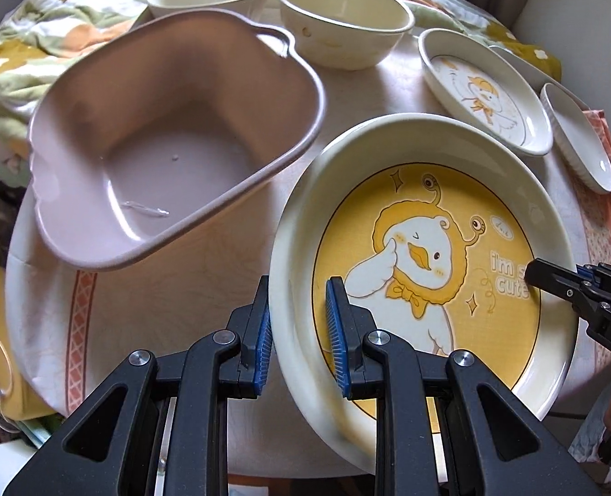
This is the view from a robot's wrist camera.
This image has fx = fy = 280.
[request] In this picture, how far from the camera is the pink basin seen at [174, 135]?
1: 4.6 cm 2: 16.4 cm 3: 8.7 cm 4: 31.1 cm
[reply] 2
[request] Estimate the camera's range to the point at [316, 340].
1: 4.6 cm 2: 12.2 cm 3: 7.4 cm
[reply] 2
[request] Could you estimate how far the point at [222, 299] is from the camera?
1: 8.0 cm 2: 14.3 cm 3: 25.5 cm 4: 45.7 cm
[reply] 2
[request] How far from the camera would you say the point at [258, 440] is?
1: 7.4 cm 2: 12.3 cm
[reply] 2
[request] Estimate the real-world distance between the pink basin seen at [174, 135] and the point at [389, 89].
1: 25.1 cm 2: 36.0 cm 3: 51.6 cm 4: 17.5 cm
[reply] 4
[request] Find the distance between the point at [341, 300] and the camera.
1: 3.6 cm 2: 5.1 cm 3: 10.4 cm 4: 7.3 cm
[reply] 3
[request] How far into the scene is the point at [389, 89], counting from the camera?
1: 104.4 cm 2: 20.4 cm 3: 60.5 cm 4: 35.1 cm
[reply] 2
